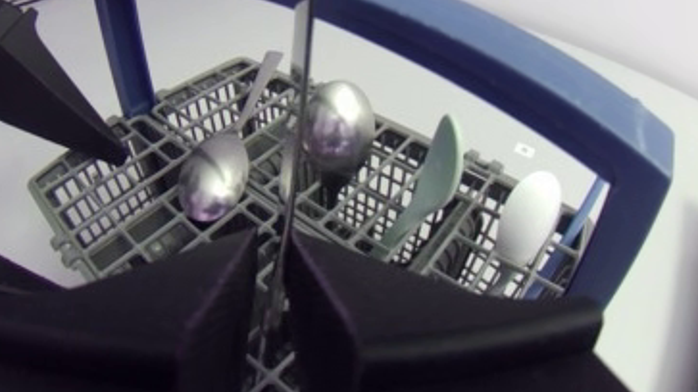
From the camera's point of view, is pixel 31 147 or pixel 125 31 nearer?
pixel 125 31

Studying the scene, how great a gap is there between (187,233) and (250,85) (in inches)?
3.88

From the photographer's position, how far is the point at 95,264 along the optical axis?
5.83 inches

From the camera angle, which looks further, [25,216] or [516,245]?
[25,216]

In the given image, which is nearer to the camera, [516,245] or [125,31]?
[516,245]

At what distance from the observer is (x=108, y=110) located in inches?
16.02

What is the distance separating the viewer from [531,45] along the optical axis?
0.073m

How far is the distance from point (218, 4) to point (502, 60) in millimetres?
633

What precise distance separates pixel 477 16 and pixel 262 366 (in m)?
0.111

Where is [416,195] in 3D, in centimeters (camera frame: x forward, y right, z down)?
(15.7, 2.4, 0.0)

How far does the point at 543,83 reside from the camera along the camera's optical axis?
0.067 metres

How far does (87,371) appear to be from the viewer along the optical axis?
0.036 metres

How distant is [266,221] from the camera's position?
0.536ft

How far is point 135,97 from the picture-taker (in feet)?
0.645

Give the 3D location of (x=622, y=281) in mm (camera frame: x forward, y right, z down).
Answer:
(80, 59, 21)

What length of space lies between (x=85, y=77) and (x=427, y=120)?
0.408 m

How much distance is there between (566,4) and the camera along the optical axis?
20.01 inches
